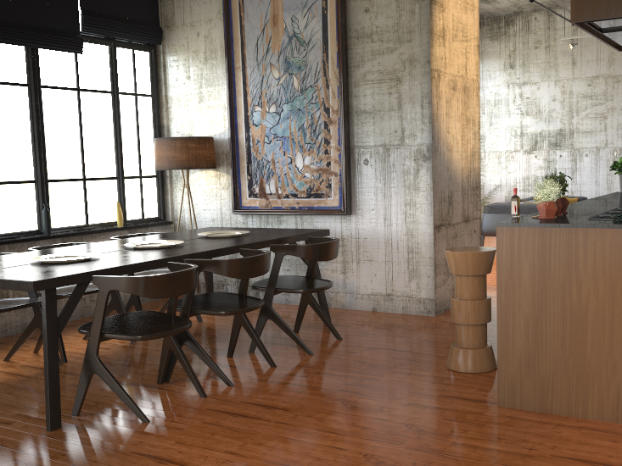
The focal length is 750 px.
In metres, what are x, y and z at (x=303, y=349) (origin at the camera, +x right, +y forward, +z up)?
(-0.07, 6.69, -1.04)

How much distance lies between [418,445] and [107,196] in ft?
19.4

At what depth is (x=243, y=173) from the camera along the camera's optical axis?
9.25 metres

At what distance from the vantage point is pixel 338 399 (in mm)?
5373

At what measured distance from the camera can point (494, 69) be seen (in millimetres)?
18804

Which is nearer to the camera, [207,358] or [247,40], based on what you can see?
[207,358]

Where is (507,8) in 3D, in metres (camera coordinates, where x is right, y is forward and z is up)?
(4.74, 18.11, 5.40)

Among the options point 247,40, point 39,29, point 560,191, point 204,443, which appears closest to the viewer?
point 204,443

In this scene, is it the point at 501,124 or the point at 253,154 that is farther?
the point at 501,124

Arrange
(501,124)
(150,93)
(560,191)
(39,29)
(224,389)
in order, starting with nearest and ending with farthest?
(560,191), (224,389), (39,29), (150,93), (501,124)

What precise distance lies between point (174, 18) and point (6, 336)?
4461mm

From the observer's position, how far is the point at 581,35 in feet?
54.5

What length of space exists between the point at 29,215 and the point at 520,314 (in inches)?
220

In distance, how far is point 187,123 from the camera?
9.73m

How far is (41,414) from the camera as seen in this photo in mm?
5283

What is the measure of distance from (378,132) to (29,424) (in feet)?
15.7

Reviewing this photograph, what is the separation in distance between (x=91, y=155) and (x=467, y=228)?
4.53 metres

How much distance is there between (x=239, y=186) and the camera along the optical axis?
9300 millimetres

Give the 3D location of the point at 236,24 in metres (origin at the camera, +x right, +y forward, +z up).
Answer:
(-0.90, 9.10, 2.50)

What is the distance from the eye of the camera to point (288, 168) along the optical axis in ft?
29.2

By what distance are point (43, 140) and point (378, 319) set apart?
416 cm

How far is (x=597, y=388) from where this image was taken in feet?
15.5

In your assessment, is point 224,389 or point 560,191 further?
point 224,389
